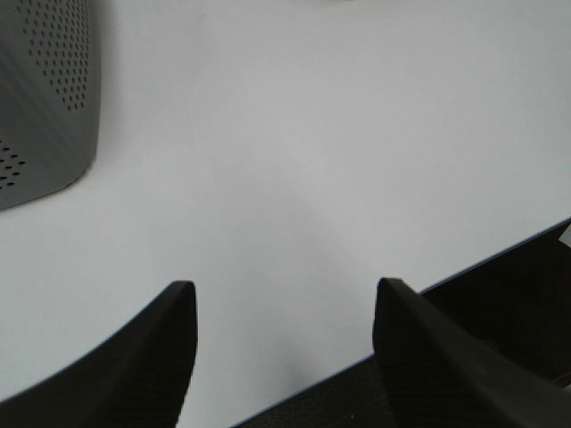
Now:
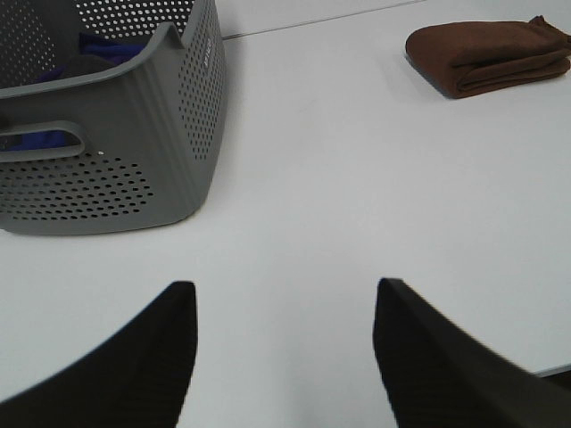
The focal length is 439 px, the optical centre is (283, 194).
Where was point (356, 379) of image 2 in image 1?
[291, 319]
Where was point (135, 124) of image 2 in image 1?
out of view
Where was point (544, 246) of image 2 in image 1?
[455, 150]
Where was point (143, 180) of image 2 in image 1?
[6, 149]
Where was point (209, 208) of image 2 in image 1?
[101, 164]
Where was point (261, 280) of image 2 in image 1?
[177, 236]
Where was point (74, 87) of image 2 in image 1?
out of view
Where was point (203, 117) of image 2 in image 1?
[68, 56]
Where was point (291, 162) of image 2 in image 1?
[188, 96]
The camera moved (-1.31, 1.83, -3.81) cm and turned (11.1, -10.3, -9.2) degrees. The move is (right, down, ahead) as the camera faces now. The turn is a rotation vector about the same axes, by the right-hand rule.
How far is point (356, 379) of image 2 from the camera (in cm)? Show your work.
Match in image 1: (291, 319)
Lens distortion: small
Without the rotation = (291, 319) rotated by (-11.1, 10.3, 9.2) degrees = (345, 427)
Disparity in y = 427 - 379 = 48 px
Pixels from centre = 427 - 194 = 233 px
Depth = (focal length × move down - pixels from centre × move ahead) / disparity = (439 × 1.83 - 233 × (-3.81)) / 48 = (803.37 - (-887.73)) / 48 = 1691.1 / 48 = 35.2 cm
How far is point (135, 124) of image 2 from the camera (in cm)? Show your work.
Match in image 1: out of view, so can't triangulate
Depth by eye ≈ 34.9 cm
